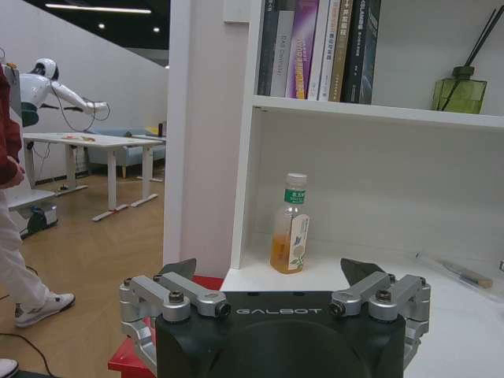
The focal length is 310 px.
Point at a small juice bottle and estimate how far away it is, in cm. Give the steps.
Position in the image: (291, 220)
Edge pixels: (285, 273), (298, 173)
Apparent span = sqrt((298 - 285)**2 + (273 - 173)**2) = 101 px
Physical span ~ 20.6 cm
Distance = focal length * physical span / apparent span = 310 * 20.6 / 101 = 63.2 cm
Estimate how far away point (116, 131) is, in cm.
509.2
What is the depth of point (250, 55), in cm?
54.4
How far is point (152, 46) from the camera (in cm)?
569.1
